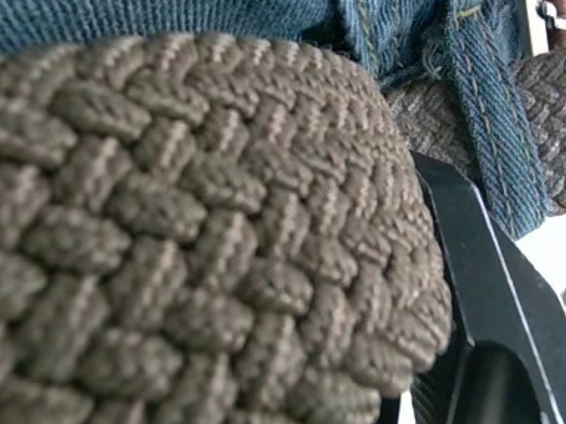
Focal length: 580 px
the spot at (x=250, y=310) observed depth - 2.0 inches.
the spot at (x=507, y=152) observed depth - 3.5 inches.
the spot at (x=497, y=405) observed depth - 2.4 inches.
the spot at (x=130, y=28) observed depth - 2.7 inches.
